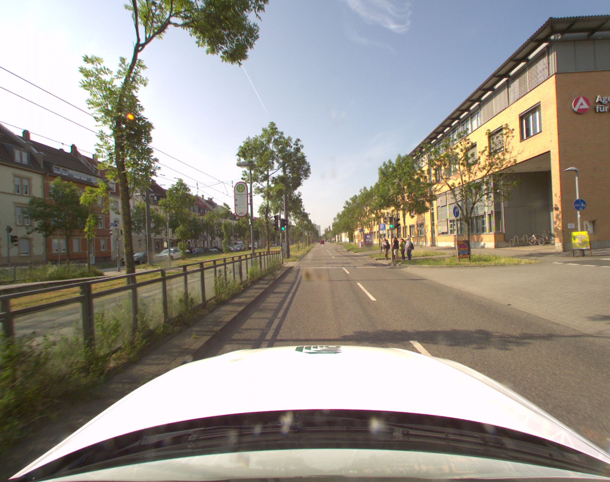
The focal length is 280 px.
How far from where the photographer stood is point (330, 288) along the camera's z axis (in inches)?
355

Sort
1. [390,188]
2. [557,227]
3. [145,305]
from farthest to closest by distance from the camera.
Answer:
[390,188] > [557,227] > [145,305]

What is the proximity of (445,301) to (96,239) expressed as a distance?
52402 millimetres

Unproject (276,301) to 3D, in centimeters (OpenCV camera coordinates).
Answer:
(-72, 156, 727)

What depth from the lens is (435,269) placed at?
525 inches

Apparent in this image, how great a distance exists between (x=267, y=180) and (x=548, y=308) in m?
14.5

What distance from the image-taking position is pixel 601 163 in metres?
16.8

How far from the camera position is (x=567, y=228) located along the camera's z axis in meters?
16.8

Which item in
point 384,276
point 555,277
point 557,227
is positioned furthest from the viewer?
point 557,227

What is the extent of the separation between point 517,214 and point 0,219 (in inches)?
2065

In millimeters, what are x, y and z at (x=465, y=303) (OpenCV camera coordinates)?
(3883, 1482, 6586)

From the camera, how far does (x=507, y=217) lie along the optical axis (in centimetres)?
2362

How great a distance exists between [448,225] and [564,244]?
1556 centimetres

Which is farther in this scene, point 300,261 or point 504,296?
point 300,261

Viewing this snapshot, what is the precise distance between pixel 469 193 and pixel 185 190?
25392 millimetres

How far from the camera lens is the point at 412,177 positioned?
17.1 m

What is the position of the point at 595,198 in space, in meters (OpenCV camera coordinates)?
(18.20, -2.60, 16.79)

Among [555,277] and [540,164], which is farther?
[540,164]

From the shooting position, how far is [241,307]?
618cm

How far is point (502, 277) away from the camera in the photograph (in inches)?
373

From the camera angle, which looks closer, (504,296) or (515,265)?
(504,296)

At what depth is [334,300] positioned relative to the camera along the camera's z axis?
7306mm

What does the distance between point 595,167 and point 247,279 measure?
22.2 meters
